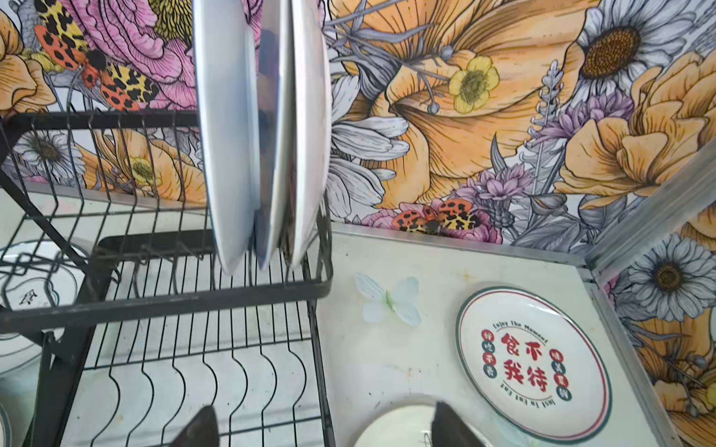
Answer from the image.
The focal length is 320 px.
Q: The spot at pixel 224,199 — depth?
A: 15.6 cm.
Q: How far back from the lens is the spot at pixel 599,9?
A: 37.5 cm.
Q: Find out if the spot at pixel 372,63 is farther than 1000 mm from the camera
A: No.
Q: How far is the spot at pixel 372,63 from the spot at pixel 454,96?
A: 11.5 cm.
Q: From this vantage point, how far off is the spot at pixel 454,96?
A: 43.7 cm.
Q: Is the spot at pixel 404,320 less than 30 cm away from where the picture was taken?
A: No.
